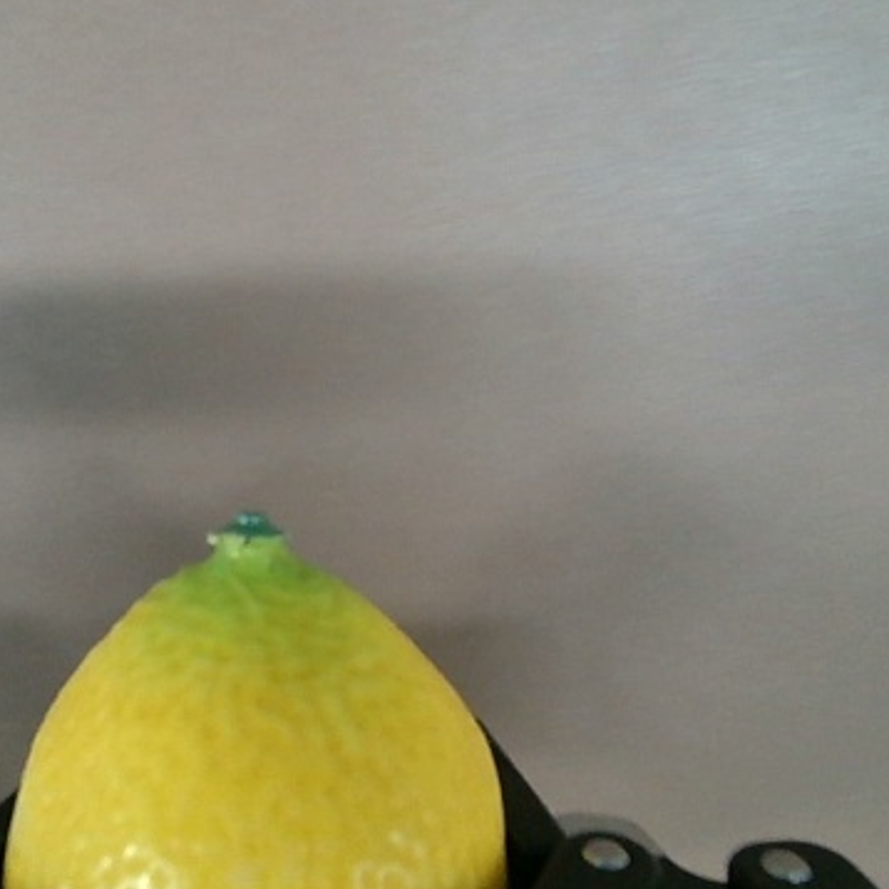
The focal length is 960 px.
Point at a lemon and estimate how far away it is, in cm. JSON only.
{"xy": [261, 803], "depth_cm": 9.5}
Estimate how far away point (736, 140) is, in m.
0.19
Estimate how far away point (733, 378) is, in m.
0.20
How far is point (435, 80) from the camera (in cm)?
19.3
